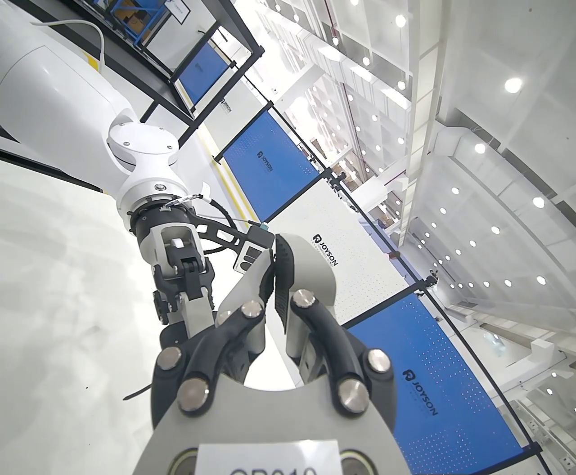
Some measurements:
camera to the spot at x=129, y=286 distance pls 37.1 cm.
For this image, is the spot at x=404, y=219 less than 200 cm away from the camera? No.
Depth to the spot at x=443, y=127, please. 350.1 cm.
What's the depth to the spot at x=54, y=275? 28.7 cm.
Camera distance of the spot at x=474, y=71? 260.3 cm.
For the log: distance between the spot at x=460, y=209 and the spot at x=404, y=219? 134.2 cm.
